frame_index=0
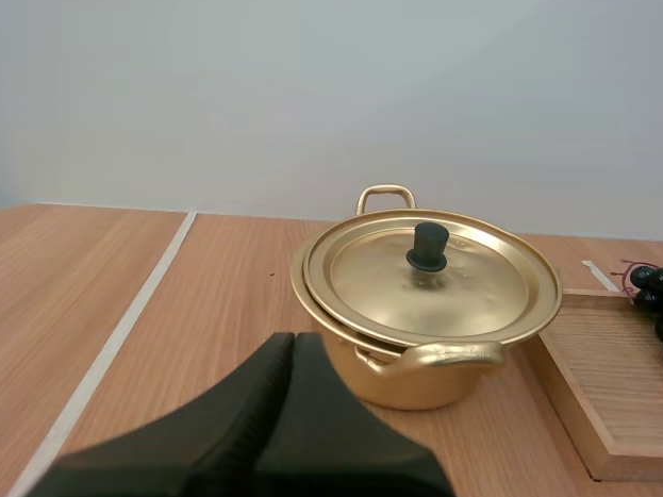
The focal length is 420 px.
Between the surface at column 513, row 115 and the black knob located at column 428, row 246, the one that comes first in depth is the black knob located at column 428, row 246.
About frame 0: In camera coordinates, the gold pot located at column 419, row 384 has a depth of 0.239 m.
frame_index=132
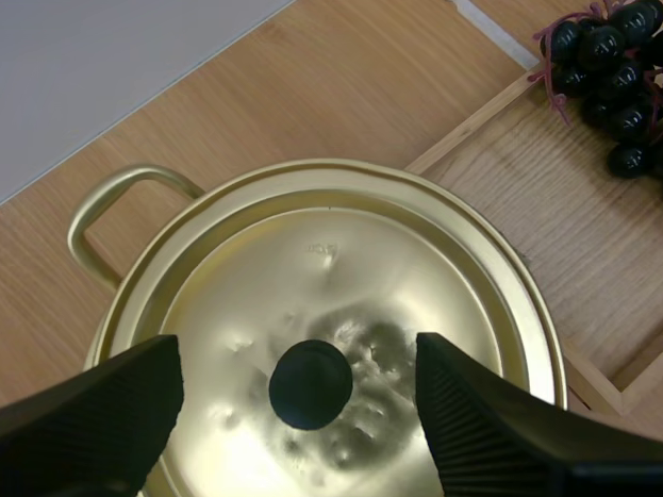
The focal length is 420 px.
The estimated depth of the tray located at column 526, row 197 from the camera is 0.232 m.
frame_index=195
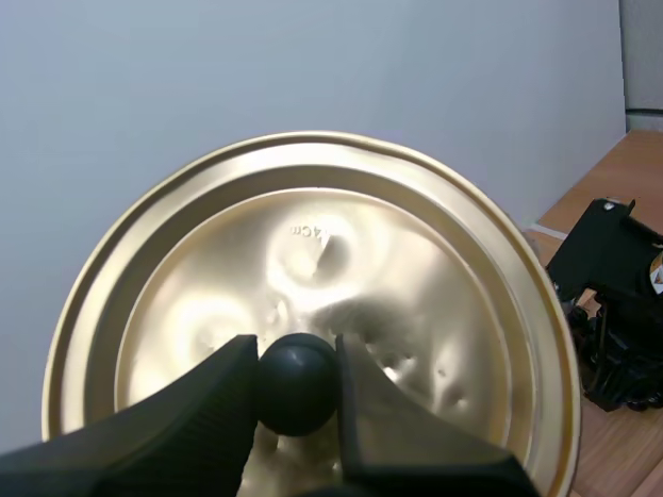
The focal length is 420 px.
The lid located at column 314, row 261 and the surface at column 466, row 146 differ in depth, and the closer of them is the lid located at column 314, row 261.
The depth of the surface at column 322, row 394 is 0.117 m.
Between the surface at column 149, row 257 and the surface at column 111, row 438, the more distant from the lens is the surface at column 149, row 257.
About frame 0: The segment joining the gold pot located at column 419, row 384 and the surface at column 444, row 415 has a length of 0.047 m.
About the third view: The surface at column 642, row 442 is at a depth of 0.373 m.
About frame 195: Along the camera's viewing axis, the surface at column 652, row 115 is 0.637 m out.
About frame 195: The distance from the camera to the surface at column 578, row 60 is 0.562 m.
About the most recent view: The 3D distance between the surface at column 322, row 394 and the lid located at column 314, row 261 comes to 0.047 m.
